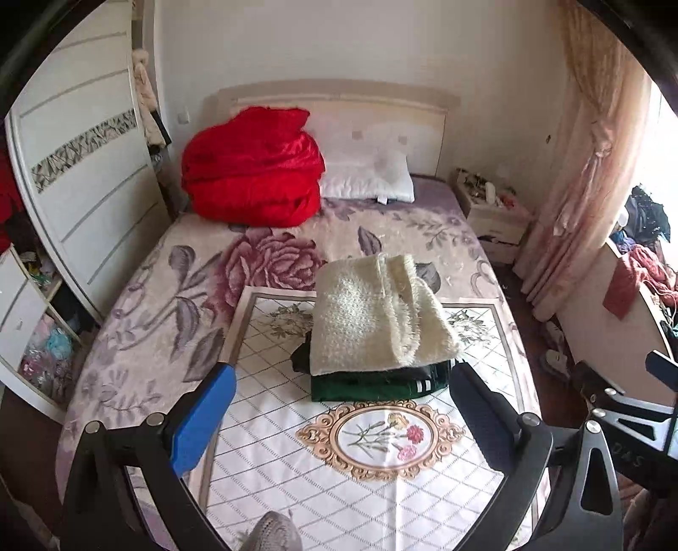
Query: In terms of distance to the camera, which is greater: the spot at (268, 333) or the spot at (343, 115)?
Result: The spot at (343, 115)
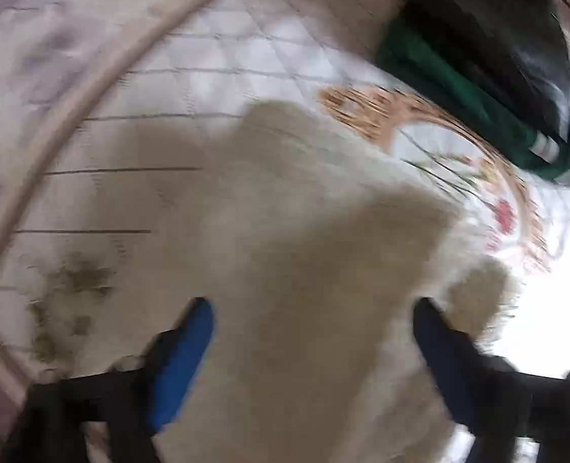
Query: In terms of distance to the camera, which is greater: the spot at (118, 440) or the spot at (486, 6)?
Result: The spot at (486, 6)
